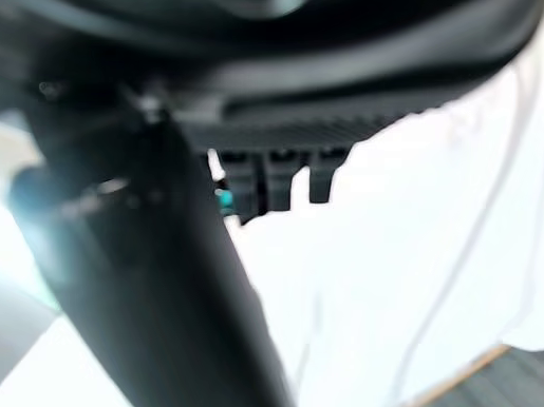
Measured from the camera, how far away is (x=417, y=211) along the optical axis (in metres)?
0.313

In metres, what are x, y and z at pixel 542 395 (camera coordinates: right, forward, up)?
(0.500, 0.569, -0.357)

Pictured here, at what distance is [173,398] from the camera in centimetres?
6.8

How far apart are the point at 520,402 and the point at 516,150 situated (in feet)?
1.888

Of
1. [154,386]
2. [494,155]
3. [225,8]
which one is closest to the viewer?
[225,8]

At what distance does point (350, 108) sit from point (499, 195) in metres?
0.308

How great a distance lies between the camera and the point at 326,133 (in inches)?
2.77

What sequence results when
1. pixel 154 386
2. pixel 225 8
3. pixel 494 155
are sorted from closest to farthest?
1. pixel 225 8
2. pixel 154 386
3. pixel 494 155

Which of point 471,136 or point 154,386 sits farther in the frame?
point 471,136

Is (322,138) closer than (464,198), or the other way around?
(322,138)

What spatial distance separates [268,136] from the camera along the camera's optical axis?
71 millimetres

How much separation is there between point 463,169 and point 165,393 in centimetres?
31.7

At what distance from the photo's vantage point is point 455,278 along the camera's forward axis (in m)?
0.316

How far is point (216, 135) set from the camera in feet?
0.230

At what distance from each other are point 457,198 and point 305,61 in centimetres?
30.6

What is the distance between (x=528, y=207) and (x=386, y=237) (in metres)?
0.132

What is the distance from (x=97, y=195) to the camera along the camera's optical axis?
5.5 cm

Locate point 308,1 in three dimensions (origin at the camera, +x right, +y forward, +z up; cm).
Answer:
(0.5, 4.5, 2.9)

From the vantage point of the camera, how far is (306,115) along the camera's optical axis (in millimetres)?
62

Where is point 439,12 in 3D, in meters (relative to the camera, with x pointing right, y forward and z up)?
(0.025, 0.046, 0.028)

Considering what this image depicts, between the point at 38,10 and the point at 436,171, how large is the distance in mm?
324

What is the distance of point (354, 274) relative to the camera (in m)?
0.334

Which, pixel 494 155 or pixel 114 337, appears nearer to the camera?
pixel 114 337
